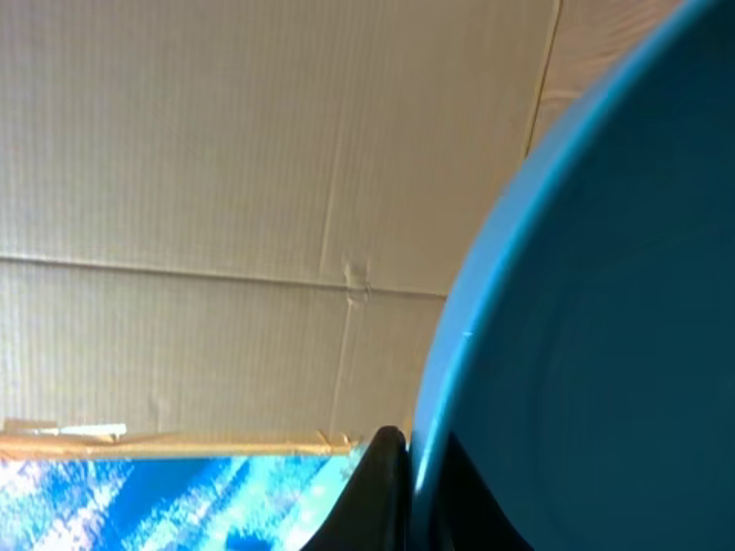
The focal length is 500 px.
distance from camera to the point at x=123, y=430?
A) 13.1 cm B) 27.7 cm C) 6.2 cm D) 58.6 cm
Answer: D
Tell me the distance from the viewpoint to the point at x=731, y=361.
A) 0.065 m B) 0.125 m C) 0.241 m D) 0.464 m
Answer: B
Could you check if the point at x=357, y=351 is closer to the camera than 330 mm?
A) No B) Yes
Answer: A
